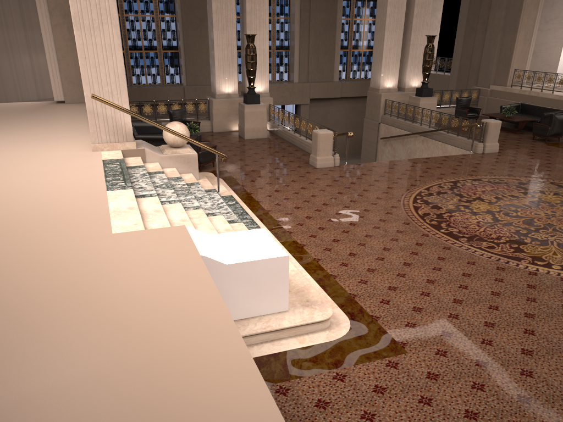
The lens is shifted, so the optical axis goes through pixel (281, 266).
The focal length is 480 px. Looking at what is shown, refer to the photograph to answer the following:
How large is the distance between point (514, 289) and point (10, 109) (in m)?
12.8

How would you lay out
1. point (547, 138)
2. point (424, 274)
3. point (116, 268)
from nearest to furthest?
1. point (116, 268)
2. point (424, 274)
3. point (547, 138)

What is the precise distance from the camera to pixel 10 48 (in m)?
18.8

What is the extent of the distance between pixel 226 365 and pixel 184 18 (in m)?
20.2

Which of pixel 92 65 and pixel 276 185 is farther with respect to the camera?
pixel 276 185

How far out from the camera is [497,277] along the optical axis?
6390 millimetres

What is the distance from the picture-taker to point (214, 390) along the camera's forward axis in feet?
9.51

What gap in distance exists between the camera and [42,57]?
63.2 ft

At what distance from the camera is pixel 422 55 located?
1684 centimetres

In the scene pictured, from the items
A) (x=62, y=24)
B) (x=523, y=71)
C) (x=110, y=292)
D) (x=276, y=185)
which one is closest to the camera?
(x=110, y=292)

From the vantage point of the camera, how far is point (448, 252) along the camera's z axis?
23.3 ft

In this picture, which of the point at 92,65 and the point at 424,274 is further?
the point at 92,65

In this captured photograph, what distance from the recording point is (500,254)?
706cm

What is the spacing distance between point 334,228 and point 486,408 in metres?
4.26

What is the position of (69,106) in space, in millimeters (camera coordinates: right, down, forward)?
(-5795, -4358, 13211)

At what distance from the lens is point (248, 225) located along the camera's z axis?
7602 mm

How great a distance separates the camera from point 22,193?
20.7ft

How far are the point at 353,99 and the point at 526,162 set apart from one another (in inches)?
539

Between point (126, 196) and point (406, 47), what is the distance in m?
14.0

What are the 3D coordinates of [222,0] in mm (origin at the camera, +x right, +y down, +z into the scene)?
(-1691, -7679, 13989)

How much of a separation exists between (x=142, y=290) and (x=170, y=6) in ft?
64.7

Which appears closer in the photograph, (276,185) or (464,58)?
(276,185)

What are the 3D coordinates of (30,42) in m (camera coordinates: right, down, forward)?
(-9.80, -8.78, 18.92)
